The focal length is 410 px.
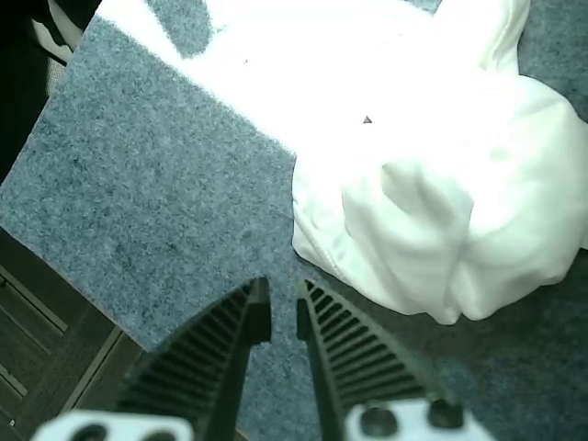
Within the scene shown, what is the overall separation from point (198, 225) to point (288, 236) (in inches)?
2.69

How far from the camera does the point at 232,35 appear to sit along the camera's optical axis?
0.299 meters

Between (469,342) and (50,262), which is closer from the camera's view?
(469,342)

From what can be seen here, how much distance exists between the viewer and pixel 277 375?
290 millimetres

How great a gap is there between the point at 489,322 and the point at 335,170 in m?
0.134

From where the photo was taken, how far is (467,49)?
240mm

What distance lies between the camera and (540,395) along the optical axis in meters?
0.249

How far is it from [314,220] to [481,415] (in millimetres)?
158

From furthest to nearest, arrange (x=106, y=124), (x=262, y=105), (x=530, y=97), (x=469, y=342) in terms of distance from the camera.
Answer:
(x=106, y=124) > (x=262, y=105) > (x=469, y=342) > (x=530, y=97)

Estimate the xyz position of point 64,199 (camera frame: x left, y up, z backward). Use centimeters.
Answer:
(18.2, 1.7, -33.3)

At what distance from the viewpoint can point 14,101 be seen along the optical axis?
71.7cm

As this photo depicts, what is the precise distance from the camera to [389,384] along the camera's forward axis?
86 mm

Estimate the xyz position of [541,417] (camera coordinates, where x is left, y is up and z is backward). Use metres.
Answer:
(-0.149, -0.118, -0.248)

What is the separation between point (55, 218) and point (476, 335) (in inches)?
12.70

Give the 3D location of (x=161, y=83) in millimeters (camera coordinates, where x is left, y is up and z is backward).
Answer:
(99, 104, -313)

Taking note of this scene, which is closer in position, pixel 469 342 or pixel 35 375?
pixel 469 342

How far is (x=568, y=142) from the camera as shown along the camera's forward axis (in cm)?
20.3

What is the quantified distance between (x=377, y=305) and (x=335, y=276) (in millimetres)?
37

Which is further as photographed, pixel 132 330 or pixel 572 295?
pixel 132 330

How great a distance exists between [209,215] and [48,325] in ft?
3.552

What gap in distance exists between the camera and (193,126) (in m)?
0.307

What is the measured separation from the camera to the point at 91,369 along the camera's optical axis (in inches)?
44.22

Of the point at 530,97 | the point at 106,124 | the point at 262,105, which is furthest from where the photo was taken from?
the point at 106,124
